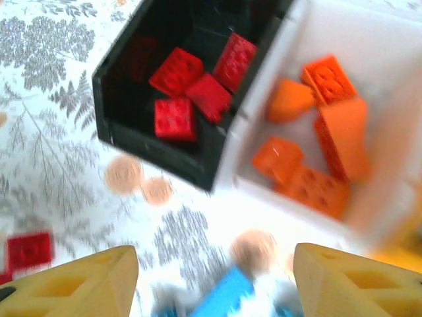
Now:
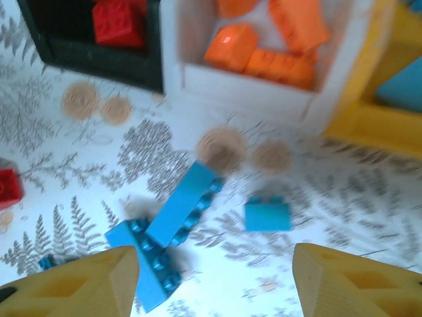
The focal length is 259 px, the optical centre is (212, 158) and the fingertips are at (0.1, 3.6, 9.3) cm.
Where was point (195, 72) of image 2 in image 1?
[246, 186]
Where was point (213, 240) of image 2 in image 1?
out of view
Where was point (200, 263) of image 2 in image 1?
out of view
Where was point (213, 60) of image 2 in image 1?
[259, 167]
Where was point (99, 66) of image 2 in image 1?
[152, 155]
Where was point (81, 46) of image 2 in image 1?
[141, 137]
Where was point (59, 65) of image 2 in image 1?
[115, 145]
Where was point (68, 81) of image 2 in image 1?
[115, 153]
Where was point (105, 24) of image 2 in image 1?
[165, 120]
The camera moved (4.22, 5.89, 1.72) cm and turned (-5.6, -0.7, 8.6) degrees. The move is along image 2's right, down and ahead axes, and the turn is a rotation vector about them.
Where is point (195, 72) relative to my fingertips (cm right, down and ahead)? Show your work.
Same point in image 1: (246, 186)
Lens distortion: small
Without the rotation = (246, 186) rotated by (5.6, 0.7, -8.6) degrees = (251, 155)
Parallax in y = 155 - 72 = 83 px
Pixels from centre = 155 - 158 = -3 px
Depth = (focal length × move down - pixels from centre × move ahead) / parallax = (259 × 5.89 - (-3) × 1.72) / 83 = (1525.51 - (-5.16)) / 83 = 1530.67 / 83 = 18.4 cm
Right of the camera = (x - centre x) × depth / focal length = (195 - 212) × 18.4 / 259 = -1.2 cm
Down from the camera = (y - centre y) × depth / focal length = (72 - 158) × 18.4 / 259 = -6.1 cm
Offset = (right, down, depth) - fingertips = (-1.2, -6.1, 18.4) - (0.1, 3.6, 9.3) = (-1.3, -9.7, 9.1) cm
Is that point where the fingertips would close? no
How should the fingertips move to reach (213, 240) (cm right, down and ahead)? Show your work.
Same point in image 1: out of view, so can't triangulate
Estimated depth ≈ 20.7 cm
Right of the camera = (x - centre x) × depth / focal length = (213 - 212) × 20.7 / 259 = 0.1 cm
Down from the camera = (y - centre y) × depth / focal length = (240 - 158) × 20.7 / 259 = 6.6 cm
Offset = (right, down, depth) - fingertips = (0.1, 6.6, 20.7) - (0.1, 3.6, 9.3) = (0.0, 3.0, 11.4) cm
Is that point where the fingertips would close? no
